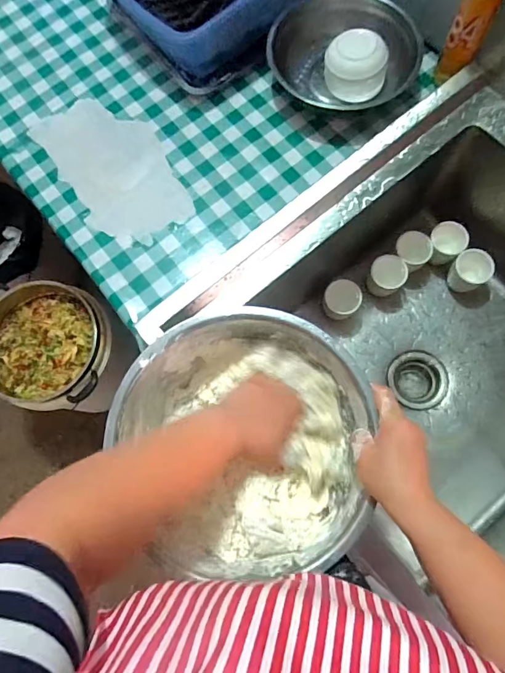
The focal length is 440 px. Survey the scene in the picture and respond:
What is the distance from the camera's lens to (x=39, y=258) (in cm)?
123.6

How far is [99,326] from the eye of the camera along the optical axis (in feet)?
3.49

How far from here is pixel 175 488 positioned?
13.85 inches

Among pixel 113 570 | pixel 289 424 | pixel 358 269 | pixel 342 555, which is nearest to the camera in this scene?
pixel 113 570

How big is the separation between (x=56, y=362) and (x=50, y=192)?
1.646 ft

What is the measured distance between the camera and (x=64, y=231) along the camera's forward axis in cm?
70.3

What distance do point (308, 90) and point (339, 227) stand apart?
0.31 metres

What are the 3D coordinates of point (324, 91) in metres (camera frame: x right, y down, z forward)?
(0.129, -0.439, 0.784)

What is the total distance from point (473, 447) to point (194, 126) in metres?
0.76

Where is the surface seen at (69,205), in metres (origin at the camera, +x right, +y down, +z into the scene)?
(-0.298, -0.213, 0.712)

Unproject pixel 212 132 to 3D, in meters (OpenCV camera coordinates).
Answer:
(-0.068, -0.348, 0.747)

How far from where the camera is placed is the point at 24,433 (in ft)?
4.75

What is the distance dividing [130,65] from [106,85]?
0.190 ft

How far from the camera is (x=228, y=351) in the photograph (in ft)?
1.79

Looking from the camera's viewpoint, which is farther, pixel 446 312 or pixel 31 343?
pixel 31 343

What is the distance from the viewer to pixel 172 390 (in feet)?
1.81

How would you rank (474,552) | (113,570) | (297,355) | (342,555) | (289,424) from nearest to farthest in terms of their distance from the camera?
(113,570) < (474,552) < (342,555) < (289,424) < (297,355)

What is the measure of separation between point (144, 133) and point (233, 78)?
18.9cm

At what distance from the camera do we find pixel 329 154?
0.73 m

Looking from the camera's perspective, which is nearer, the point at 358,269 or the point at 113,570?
the point at 113,570

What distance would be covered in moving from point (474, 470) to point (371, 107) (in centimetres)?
66.2

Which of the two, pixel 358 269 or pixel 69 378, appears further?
pixel 69 378

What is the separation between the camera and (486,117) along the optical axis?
2.270 ft
